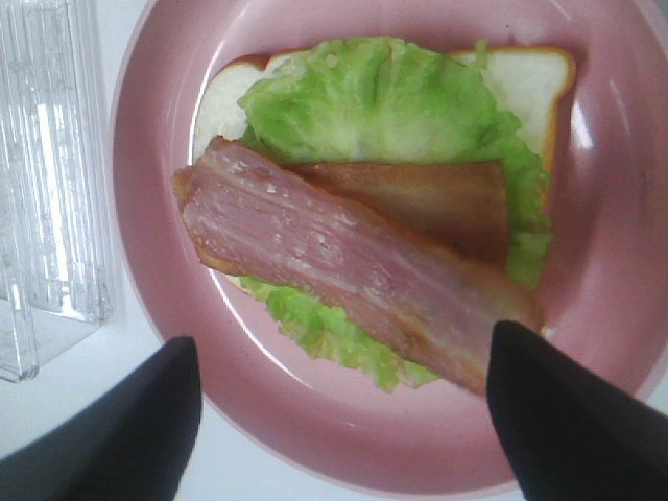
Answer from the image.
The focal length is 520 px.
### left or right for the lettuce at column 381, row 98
Right.

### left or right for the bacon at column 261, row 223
Left.

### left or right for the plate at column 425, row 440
Right.

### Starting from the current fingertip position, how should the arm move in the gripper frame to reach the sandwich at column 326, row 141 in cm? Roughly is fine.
0 cm left / 4 cm up / 7 cm forward.

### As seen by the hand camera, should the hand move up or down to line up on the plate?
Down.

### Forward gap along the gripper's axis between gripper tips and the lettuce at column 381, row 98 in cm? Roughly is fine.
About 7 cm.

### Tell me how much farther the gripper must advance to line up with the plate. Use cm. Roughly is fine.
About 6 cm.

